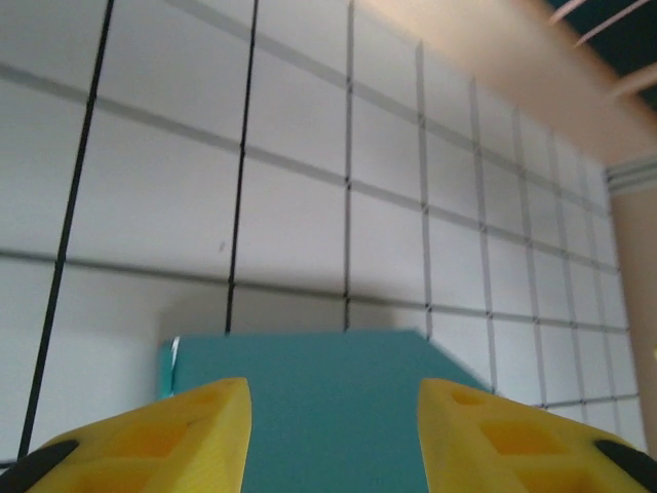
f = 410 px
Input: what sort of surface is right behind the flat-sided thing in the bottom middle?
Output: a white one with dark grid lines
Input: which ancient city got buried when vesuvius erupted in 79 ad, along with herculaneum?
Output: pompeii
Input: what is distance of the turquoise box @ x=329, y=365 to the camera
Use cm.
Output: 25.7
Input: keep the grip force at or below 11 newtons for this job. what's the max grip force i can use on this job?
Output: the grip force can go up to 11 newtons.
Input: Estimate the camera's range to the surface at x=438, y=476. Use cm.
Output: 7.6
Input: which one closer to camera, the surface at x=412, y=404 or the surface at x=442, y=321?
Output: surface at x=412, y=404
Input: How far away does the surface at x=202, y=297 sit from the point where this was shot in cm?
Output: 26.2
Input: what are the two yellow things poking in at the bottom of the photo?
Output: gripper fingers
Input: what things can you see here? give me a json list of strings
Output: ["teal box-like object", "white surface with grid lines", "two yellow gripper fingers"]
